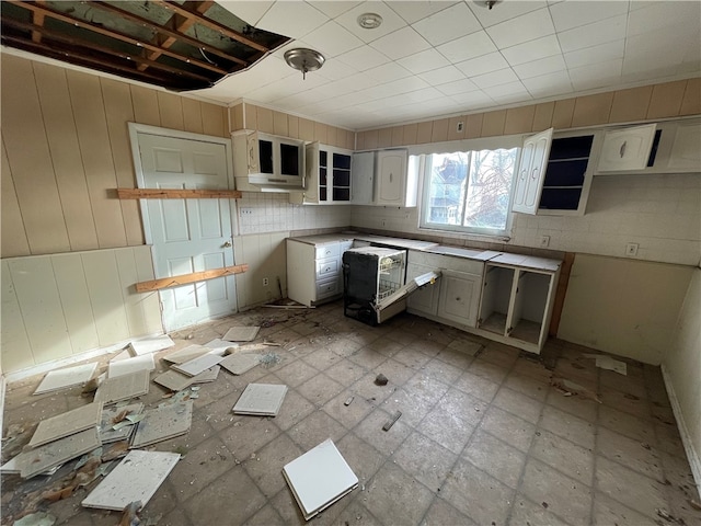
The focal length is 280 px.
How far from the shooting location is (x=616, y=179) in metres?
2.72

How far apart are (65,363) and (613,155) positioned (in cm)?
524

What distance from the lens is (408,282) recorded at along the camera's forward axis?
3.60 meters

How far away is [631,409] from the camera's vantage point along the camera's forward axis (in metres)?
2.18

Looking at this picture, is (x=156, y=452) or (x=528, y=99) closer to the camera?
(x=156, y=452)

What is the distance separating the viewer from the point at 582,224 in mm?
2932

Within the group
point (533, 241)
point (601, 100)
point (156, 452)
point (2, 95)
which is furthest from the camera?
point (533, 241)

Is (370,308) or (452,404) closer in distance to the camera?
(452,404)

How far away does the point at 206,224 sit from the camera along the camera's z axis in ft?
10.9

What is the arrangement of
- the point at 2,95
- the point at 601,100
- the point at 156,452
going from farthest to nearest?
the point at 601,100 → the point at 2,95 → the point at 156,452

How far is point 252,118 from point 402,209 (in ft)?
7.62

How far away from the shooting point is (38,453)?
1696 mm

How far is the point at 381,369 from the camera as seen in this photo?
2.61m

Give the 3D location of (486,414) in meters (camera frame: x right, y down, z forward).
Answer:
(1.01, 1.12, 2.11)

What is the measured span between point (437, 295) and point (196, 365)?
265 cm

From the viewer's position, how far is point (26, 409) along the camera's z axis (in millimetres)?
2047

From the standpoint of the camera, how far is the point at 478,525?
139cm

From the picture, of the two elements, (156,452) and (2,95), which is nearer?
(156,452)

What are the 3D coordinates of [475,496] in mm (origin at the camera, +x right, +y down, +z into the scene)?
(670, 1250, 1520)

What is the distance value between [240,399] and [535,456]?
2.04 m

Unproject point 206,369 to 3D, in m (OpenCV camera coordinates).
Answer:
(-1.28, 0.95, 2.54)

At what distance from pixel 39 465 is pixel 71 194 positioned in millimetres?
2030

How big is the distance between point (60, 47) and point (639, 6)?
3760 millimetres
